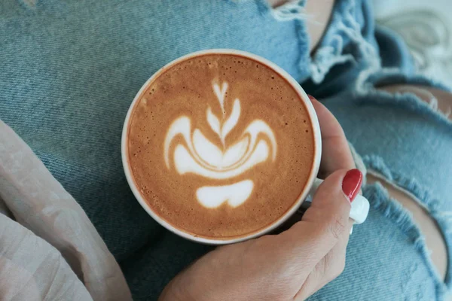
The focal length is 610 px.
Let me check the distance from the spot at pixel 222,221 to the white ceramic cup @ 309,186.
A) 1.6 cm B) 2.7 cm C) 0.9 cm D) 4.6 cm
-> D
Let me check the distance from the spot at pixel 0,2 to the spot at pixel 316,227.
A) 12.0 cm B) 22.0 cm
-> B
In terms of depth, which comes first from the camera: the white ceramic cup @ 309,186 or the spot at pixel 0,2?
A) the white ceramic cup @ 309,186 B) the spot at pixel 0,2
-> A
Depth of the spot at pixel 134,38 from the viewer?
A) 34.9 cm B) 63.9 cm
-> A
